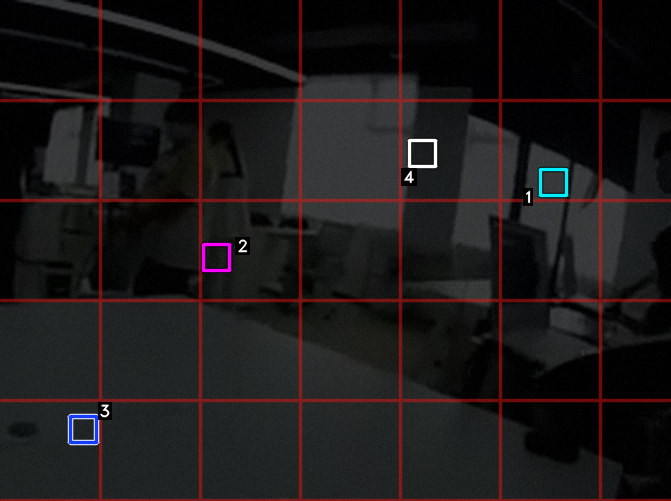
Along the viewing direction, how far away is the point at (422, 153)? 17.8 ft from the camera.
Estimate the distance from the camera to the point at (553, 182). About 15.3 ft.
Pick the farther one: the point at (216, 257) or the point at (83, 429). The point at (216, 257), I'd say.
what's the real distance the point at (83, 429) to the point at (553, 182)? ~16.0 ft
